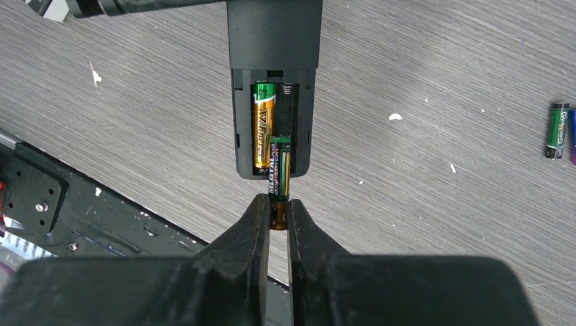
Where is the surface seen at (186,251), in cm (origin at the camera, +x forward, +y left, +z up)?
(32.3, 10.4, -9.1)

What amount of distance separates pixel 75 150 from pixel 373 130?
297 millimetres

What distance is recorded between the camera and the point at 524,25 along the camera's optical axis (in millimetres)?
239

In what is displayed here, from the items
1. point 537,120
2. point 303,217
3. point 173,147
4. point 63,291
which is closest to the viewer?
point 63,291

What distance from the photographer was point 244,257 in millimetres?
78

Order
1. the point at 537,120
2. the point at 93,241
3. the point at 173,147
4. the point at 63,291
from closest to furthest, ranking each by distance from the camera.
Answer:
the point at 63,291
the point at 537,120
the point at 173,147
the point at 93,241

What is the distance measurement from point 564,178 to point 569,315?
125 mm

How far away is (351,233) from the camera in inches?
11.53

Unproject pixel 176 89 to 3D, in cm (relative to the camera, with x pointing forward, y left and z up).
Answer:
(29.3, 10.3, 6.7)

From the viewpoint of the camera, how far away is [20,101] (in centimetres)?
32.2

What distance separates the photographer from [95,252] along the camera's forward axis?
1.099ft

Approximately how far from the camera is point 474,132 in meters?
0.259

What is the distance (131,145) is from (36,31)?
0.141m

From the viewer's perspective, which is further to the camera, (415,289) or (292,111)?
(292,111)

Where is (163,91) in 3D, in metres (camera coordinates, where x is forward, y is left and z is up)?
(0.295, 0.116, 0.067)

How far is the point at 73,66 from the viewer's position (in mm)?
304

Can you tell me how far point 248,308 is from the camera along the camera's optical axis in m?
0.062

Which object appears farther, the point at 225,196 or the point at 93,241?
the point at 93,241

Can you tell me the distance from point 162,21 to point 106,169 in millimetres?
157

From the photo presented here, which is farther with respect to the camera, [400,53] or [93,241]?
[93,241]

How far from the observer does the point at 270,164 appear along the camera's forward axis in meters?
0.144

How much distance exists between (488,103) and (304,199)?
170 millimetres

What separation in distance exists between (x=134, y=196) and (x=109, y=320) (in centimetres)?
32.4
